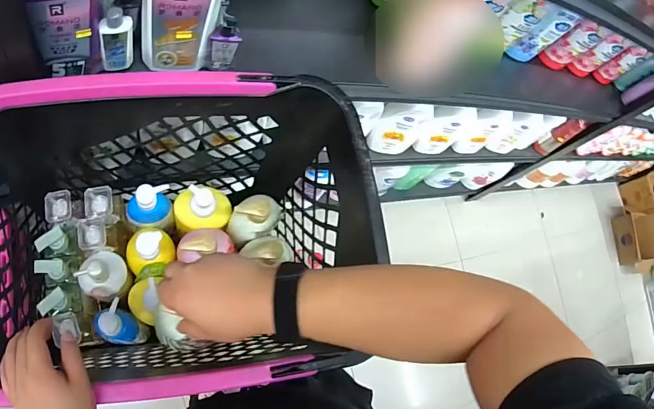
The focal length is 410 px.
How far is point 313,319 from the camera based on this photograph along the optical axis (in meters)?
0.326

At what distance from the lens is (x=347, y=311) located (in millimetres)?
315

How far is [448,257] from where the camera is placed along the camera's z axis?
1613 mm

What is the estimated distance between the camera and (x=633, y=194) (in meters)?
1.999

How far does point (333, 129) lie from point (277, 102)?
0.289 ft

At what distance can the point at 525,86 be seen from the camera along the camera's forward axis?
943 millimetres

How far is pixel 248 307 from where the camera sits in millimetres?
329

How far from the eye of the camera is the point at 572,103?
101.9 cm

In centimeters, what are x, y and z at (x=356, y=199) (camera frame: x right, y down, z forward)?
(3.8, -0.6, 53.6)

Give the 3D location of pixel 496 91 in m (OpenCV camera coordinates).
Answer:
(0.409, -0.283, 0.923)

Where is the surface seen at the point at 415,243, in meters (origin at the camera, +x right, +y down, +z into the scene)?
(0.349, 0.156, 1.602)

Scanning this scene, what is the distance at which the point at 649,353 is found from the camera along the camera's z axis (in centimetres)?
195.9

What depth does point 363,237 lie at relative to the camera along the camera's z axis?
0.521 m
